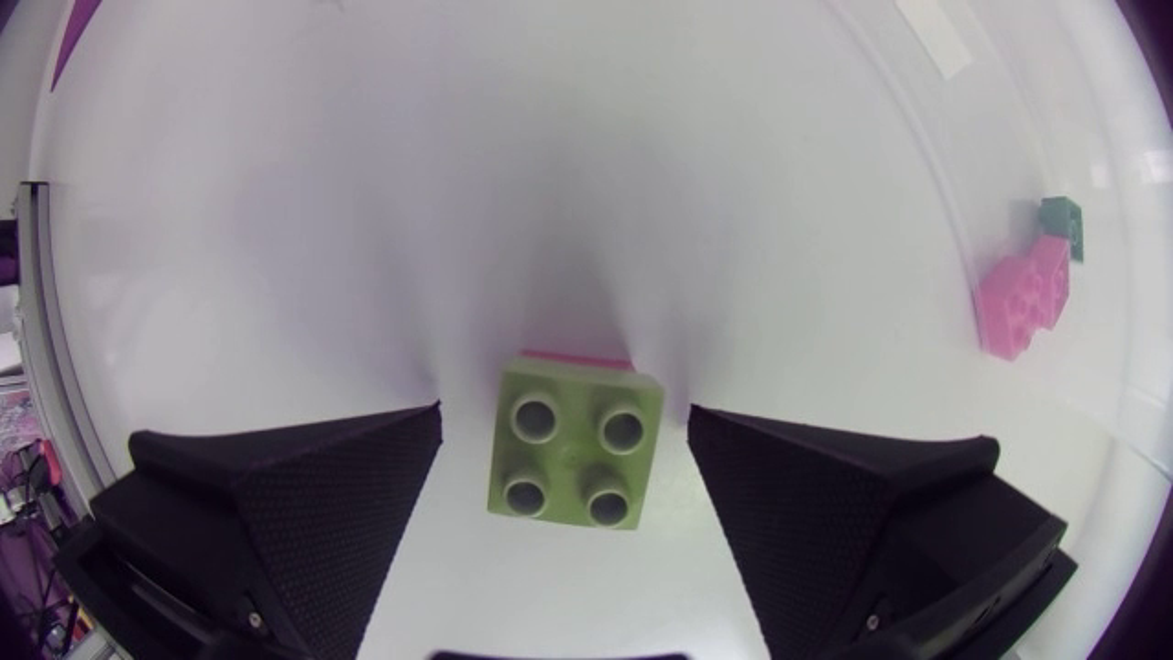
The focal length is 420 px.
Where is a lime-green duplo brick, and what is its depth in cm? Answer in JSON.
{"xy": [580, 411], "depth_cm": 7.8}
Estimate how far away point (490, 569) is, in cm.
12.7
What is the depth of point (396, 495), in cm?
7.5
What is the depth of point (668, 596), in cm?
12.8
